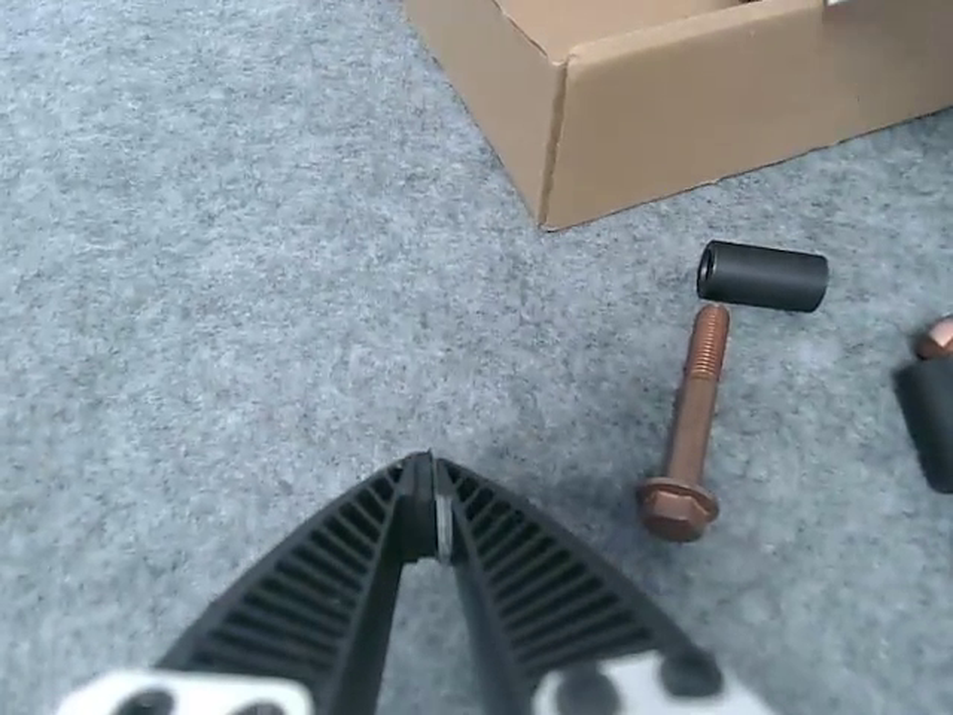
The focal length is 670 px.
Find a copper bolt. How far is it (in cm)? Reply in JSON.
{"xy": [676, 510], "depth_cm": 16.7}
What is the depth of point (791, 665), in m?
0.163
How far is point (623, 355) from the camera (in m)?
0.205
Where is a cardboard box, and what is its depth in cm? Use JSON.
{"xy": [614, 105], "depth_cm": 18.2}
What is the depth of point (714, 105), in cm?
19.5
